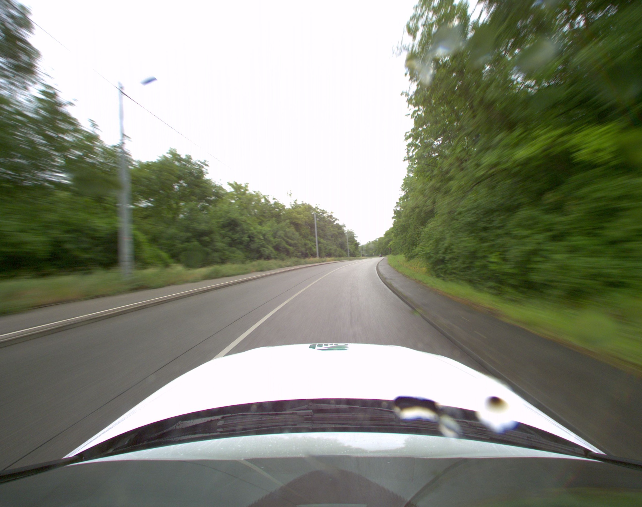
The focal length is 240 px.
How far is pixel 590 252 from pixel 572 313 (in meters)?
2.07

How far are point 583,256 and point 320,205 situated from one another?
226 feet

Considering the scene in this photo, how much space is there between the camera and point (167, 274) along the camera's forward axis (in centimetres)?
1215

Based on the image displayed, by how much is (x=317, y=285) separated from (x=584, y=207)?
9114 mm

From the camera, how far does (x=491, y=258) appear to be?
25.6ft

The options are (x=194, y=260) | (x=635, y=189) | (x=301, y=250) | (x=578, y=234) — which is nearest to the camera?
(x=635, y=189)

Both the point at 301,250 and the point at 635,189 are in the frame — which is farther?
the point at 301,250

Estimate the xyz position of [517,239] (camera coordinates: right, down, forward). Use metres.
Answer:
(6.19, -0.41, 7.77)

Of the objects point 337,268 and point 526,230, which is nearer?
point 526,230

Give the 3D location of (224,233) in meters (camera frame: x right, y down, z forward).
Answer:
(-9.91, -1.82, 23.47)

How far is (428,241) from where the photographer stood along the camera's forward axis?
41.3ft

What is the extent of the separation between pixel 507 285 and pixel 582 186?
336 cm

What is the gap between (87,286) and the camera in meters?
8.60

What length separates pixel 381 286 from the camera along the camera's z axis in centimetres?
1077

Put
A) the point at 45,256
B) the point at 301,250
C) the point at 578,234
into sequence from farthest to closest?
the point at 301,250 > the point at 45,256 > the point at 578,234

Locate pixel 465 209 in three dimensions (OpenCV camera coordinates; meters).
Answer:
(5.91, -1.79, 10.17)

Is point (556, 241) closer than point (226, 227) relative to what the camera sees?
Yes

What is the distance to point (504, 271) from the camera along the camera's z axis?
7.56 m

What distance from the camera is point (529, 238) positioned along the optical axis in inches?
257

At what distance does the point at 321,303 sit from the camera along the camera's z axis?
7.28 metres

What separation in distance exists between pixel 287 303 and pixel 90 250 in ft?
38.8

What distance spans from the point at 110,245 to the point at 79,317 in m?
8.98

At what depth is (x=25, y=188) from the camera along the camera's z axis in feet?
45.7
